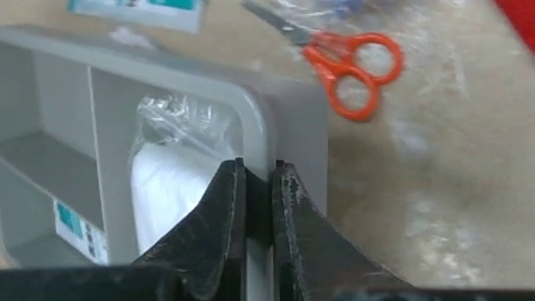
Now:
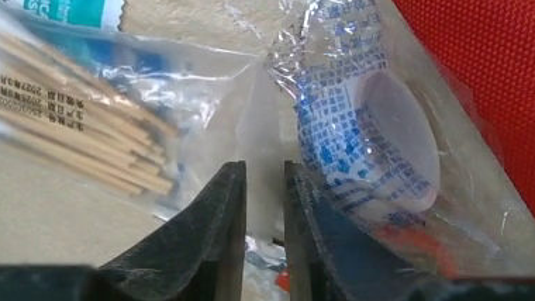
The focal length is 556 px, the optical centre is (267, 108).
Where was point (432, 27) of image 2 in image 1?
out of view
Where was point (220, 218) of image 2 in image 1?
on the gripper
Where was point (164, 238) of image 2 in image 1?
on the gripper
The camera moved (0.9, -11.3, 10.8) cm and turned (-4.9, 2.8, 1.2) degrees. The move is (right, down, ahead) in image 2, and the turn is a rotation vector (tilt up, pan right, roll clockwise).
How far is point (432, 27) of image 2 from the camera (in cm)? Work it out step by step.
Match in image 1: out of view, so can't triangulate
Estimated depth: about 12.2 cm
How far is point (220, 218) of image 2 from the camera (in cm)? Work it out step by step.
Match in image 1: it moves with the camera, so can't triangulate
Estimated depth: about 10.0 cm
